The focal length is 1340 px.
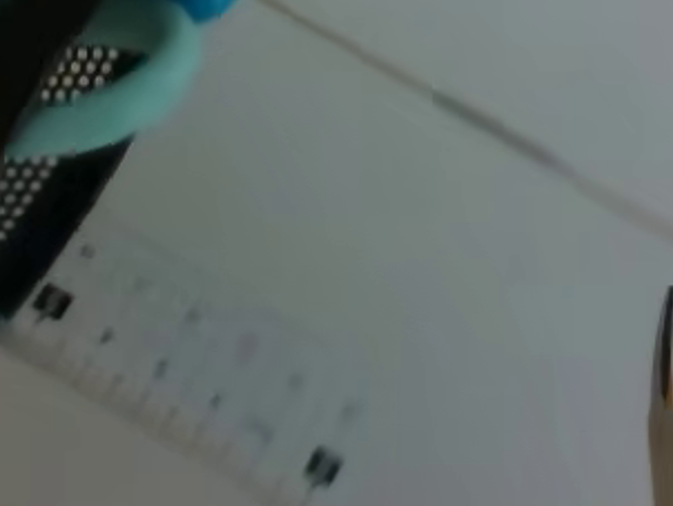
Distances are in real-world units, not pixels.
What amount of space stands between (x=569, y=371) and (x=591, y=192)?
0.239ft

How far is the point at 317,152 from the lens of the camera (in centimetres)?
43.9

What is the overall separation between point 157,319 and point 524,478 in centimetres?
21.0

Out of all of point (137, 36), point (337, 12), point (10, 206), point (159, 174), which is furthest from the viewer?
point (337, 12)

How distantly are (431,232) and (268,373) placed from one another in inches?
8.69

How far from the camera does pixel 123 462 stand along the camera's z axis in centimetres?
36.7

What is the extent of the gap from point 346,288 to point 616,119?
0.137m

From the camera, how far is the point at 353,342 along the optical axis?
0.407 metres

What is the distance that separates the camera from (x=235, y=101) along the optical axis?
17.31 inches

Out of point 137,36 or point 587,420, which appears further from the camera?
point 587,420

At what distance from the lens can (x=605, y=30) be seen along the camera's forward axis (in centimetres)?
51.1

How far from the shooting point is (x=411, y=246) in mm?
431

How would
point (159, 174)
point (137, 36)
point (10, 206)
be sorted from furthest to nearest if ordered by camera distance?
point (159, 174)
point (10, 206)
point (137, 36)

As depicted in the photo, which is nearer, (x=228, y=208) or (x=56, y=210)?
(x=56, y=210)

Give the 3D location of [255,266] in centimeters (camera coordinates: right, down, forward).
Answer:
(-2.5, 0.4, 41.0)

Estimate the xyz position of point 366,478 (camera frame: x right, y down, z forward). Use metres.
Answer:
(0.009, 0.064, 0.386)

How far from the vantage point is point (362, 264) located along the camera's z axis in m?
0.422

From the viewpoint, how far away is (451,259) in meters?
0.434

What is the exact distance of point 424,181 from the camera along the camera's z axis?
44.7cm

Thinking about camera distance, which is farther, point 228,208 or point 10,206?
point 228,208

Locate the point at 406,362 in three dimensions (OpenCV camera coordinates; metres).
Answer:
(0.021, 0.033, 0.409)
